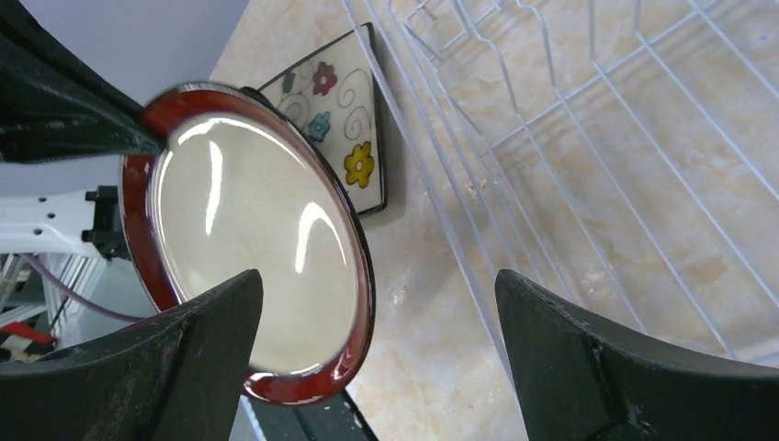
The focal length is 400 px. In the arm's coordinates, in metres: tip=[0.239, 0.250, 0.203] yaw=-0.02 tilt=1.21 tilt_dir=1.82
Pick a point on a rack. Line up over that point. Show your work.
Rack: pixel (582, 110)
Going straight down, the gripper lands at: (525, 302)
Gap right in the image ≈ 0.057 m
Gap up in the image ≈ 0.140 m
Image right, in the arm's axes = (cos(yaw), sin(yaw)) = (cos(-0.02), sin(-0.02)) = (1.000, -0.020)
Image up, in the arm's axes = (-sin(yaw), cos(yaw)) = (0.020, 1.000)
Move = gap right × image right + gap up × image up = 0.057 × (1.000, -0.020) + 0.140 × (0.020, 1.000) = (0.060, 0.139) m
New position = tip + move = (0.239, 0.250) + (0.060, 0.139) = (0.299, 0.389) m
Length of the move = √(0.060² + 0.139²) = 0.151 m
Lined up to begin with (within 0.02 m)? 0.151 ≥ 0.02, so no
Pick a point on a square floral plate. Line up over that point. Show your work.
Square floral plate: pixel (322, 94)
Going straight down, the gripper lands at: (525, 302)
Gap right in the image ≈ -0.206 m
Gap up in the image ≈ 0.242 m
Image right, in the arm's axes = (cos(yaw), sin(yaw)) = (cos(-0.02), sin(-0.02)) = (1.000, -0.020)
Image up, in the arm's axes = (-sin(yaw), cos(yaw)) = (0.020, 1.000)
Move = gap right × image right + gap up × image up = -0.206 × (1.000, -0.020) + 0.242 × (0.020, 1.000) = (-0.201, 0.246) m
New position = tip + move = (0.239, 0.250) + (-0.201, 0.246) = (0.038, 0.496) m
Length of the move = √((-0.201)² + 0.246²) = 0.318 m
Lined up to begin with (within 0.02 m)? 0.318 ≥ 0.02, so no
